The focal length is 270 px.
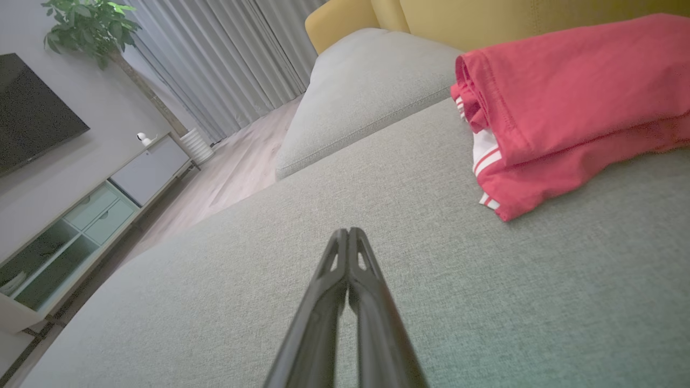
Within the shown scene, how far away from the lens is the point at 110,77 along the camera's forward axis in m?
2.665

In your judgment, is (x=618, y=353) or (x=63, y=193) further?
(x=63, y=193)

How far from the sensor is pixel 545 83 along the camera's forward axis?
0.617 feet

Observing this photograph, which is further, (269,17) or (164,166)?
(269,17)

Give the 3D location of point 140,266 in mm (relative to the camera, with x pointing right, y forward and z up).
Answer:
(-376, 479, -94)

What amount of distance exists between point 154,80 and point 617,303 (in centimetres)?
445.0

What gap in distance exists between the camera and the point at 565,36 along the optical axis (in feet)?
0.628

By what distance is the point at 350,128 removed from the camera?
58.9 centimetres

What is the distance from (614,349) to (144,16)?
450.3 centimetres

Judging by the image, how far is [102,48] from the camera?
2.471m

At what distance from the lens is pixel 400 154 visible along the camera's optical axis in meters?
0.309

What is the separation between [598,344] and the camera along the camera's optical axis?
118mm

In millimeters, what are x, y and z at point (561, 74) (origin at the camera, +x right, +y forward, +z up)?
(155, 183, 101)

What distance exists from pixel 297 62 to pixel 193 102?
1558mm

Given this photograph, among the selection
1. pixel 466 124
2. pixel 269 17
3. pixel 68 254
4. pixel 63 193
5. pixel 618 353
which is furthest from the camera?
pixel 269 17

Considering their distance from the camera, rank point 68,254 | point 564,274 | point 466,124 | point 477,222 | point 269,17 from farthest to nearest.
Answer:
point 269,17
point 68,254
point 466,124
point 477,222
point 564,274

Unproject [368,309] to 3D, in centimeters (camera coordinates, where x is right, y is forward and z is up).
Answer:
(0.6, 6.8, -2.4)

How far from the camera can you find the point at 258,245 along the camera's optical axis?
0.304 meters

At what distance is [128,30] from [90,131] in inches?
42.37

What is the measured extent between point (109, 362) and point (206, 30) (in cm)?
392.6

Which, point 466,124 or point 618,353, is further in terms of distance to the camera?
point 466,124

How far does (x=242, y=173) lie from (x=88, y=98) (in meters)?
1.823

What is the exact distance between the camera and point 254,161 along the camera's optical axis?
2130 mm
